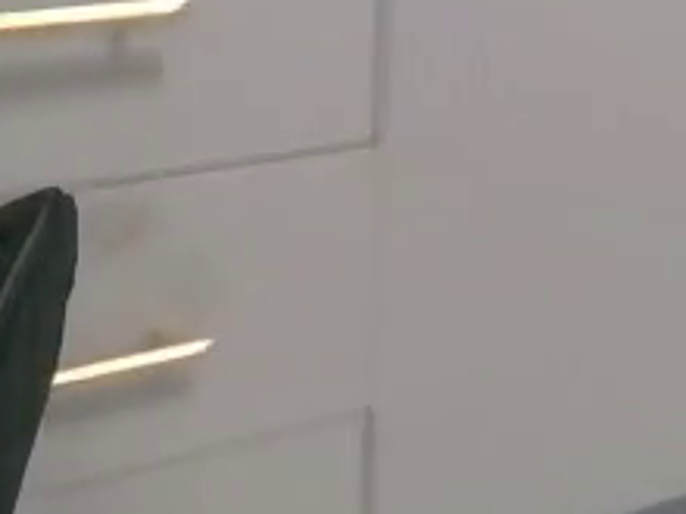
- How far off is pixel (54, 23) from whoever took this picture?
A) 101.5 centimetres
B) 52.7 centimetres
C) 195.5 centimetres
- B) 52.7 centimetres
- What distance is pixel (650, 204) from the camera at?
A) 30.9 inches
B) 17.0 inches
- A) 30.9 inches
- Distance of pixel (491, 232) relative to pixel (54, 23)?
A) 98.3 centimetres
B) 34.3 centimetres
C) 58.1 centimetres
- B) 34.3 centimetres
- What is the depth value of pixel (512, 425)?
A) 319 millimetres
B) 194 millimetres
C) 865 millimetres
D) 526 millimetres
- C) 865 millimetres
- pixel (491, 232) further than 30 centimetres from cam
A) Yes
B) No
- A) Yes
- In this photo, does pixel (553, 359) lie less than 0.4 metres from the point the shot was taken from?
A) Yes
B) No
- B) No
